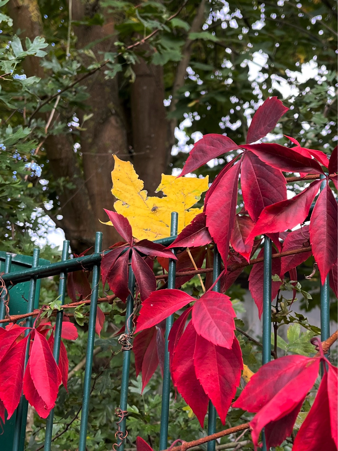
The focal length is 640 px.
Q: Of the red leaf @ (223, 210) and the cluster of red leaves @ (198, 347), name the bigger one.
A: cluster of red leaves
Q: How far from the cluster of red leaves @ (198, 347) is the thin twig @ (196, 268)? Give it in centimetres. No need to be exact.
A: 16
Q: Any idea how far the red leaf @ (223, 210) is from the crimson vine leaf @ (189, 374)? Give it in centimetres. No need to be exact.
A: 18
